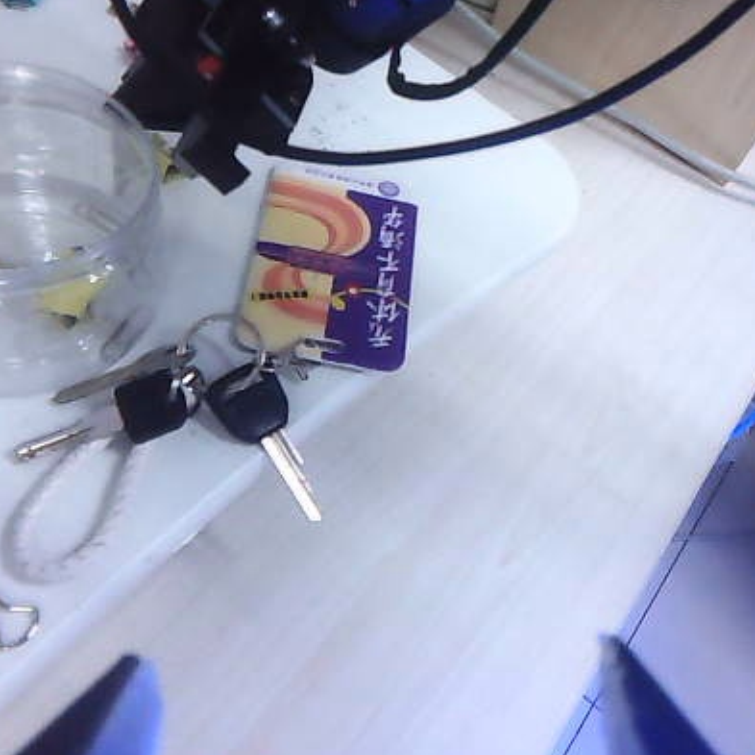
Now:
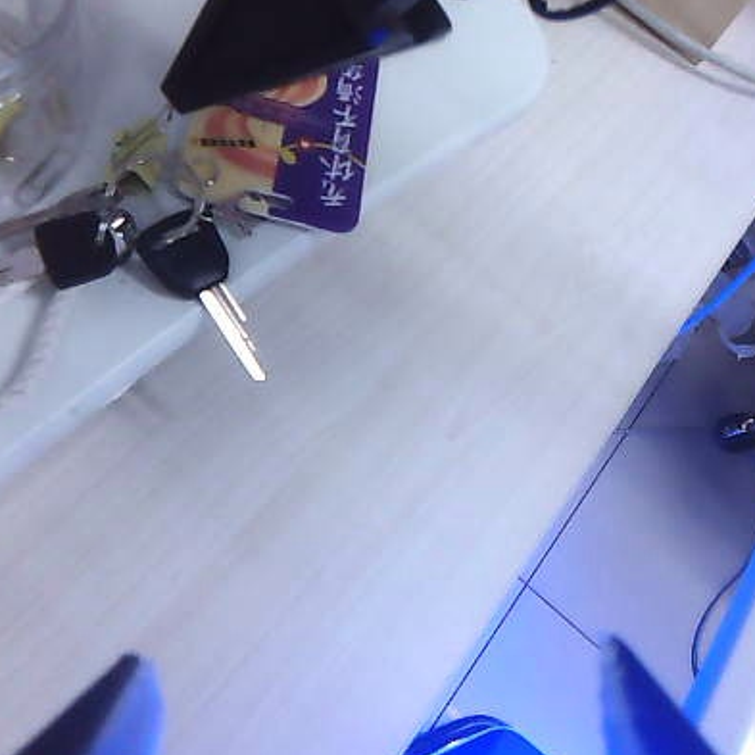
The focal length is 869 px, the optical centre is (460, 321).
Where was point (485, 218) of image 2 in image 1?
[526, 345]
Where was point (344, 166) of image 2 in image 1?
[389, 308]
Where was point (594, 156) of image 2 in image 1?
[629, 279]
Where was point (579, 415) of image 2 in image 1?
[628, 537]
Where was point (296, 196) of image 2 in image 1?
[346, 340]
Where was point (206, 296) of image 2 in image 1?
[267, 442]
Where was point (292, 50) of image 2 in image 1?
moved
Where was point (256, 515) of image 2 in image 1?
[317, 651]
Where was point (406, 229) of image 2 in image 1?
[452, 360]
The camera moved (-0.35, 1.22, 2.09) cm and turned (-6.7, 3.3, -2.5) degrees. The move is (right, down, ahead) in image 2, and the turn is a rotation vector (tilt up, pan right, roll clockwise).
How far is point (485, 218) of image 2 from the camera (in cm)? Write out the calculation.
In image 1: (526, 345)
Lens distortion: small
Corrected for the turn = (526, 345) rotated by (6.7, -3.3, 2.5) degrees = (477, 245)
Shift in y = 245 − 218 = 27 px
Pixels from centre = 245 − 321 = -76 px
Depth = (focal length × move down − pixels from centre × move ahead) ÷ shift = (869 × 1.22 − (-76) × 2.09) ÷ 27 = (1060.18 − (-158.84)) ÷ 27 = 1219.02 ÷ 27 = 45.1 cm
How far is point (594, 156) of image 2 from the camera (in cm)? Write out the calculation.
In image 1: (629, 279)
Lens distortion: small
Corrected for the turn = (629, 279) rotated by (6.7, -3.3, 2.5) degrees = (583, 183)
Shift in y = 183 − 156 = 27 px
Pixels from centre = 183 − 321 = -138 px
Depth = (focal length × move down − pixels from centre × move ahead) ÷ shift = (869 × 1.22 − (-138) × 2.09) ÷ 27 = (1060.18 − (-288.42)) ÷ 27 = 1348.6 ÷ 27 = 49.9 cm
